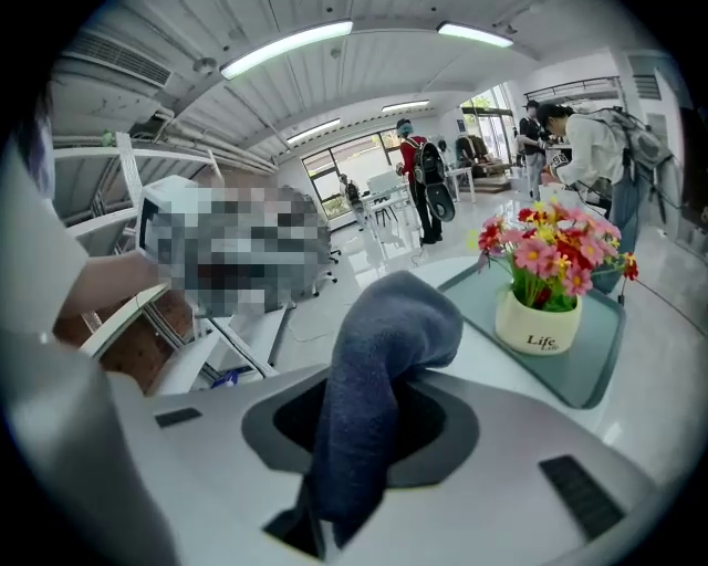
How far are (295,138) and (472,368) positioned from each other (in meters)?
4.152

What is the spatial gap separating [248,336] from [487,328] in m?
1.850

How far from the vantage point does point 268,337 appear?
1352mm

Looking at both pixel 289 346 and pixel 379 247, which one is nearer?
pixel 289 346

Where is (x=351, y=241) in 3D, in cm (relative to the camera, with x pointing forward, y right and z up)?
(327.7, -12.8, 81.1)

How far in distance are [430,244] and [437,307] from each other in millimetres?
2143

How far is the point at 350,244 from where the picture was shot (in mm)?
3130

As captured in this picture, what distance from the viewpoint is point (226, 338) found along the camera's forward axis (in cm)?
87.6

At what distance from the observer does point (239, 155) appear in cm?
222.8

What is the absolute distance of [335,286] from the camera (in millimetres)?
2047

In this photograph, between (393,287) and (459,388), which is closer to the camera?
(459,388)

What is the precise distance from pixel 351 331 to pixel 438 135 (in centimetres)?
551.0

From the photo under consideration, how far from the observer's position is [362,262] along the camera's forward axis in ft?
7.625

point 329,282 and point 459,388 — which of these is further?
point 329,282

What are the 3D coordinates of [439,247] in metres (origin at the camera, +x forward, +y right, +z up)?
(1.865, 0.981, 0.420)

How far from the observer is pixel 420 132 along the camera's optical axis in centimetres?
338.4

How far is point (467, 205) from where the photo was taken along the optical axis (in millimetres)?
2677

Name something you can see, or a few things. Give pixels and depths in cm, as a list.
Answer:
- cloth [377, 354]: 7.0 cm
